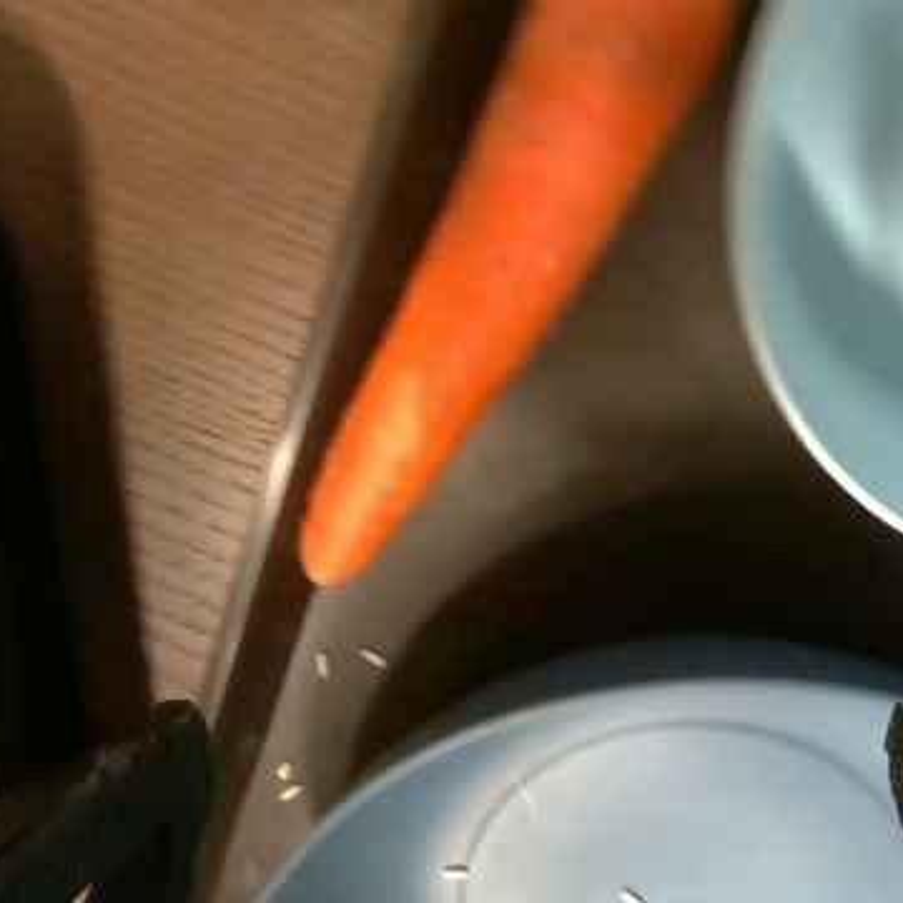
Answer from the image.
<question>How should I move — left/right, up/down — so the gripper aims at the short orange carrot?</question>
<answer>0.4 inches to the right, then 2.8 inches up</answer>
